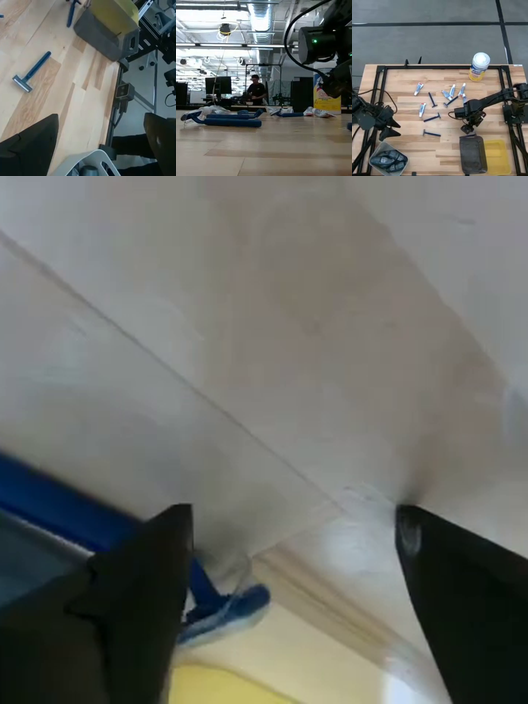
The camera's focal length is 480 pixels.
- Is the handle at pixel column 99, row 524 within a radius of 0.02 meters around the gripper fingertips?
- no
